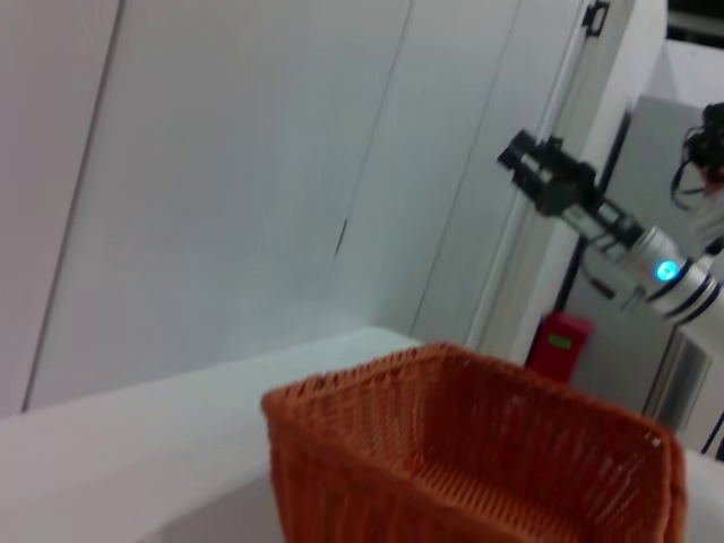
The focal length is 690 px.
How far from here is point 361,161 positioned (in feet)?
2.669

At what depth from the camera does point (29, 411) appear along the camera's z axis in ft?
1.676

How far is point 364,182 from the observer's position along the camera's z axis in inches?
33.01

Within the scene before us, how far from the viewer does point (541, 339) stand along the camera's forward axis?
341.8 cm

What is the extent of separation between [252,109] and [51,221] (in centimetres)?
21.3

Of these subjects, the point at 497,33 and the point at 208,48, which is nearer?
the point at 208,48

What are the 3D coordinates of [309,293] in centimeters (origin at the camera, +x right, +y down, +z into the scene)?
(-5.3, 2.3, 81.2)

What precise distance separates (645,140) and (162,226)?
11.624ft

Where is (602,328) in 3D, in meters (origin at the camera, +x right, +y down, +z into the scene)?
(1.204, 0.264, 3.369)

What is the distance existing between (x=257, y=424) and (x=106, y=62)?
315 mm

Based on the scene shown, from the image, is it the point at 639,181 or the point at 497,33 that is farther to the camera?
the point at 639,181

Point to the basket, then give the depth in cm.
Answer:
(475, 454), 57.9 cm

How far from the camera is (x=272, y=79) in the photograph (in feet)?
2.027

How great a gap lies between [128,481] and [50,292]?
0.141m

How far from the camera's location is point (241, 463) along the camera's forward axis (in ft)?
1.728

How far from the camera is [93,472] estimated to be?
46.1 cm

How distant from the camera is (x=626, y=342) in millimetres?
3314

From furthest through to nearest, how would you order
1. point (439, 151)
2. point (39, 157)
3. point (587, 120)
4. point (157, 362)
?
1. point (587, 120)
2. point (439, 151)
3. point (157, 362)
4. point (39, 157)
